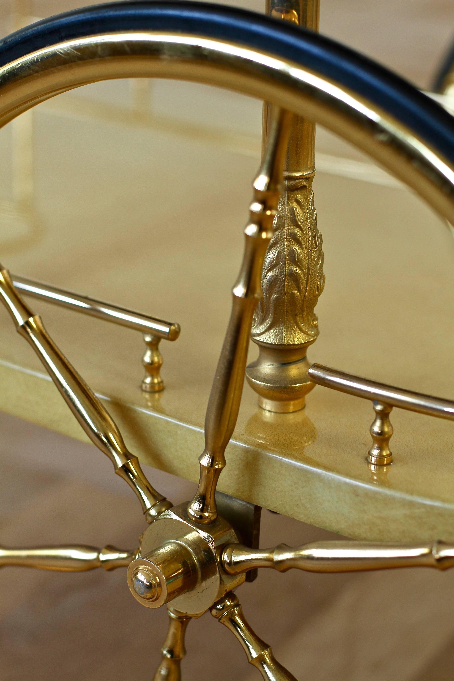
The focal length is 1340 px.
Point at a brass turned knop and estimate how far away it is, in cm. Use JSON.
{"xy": [380, 435], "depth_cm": 50.6}
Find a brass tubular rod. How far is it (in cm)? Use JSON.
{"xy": [239, 323], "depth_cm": 44.5}
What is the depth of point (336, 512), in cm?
50.9
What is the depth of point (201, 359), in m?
0.632
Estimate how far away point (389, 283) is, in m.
0.753
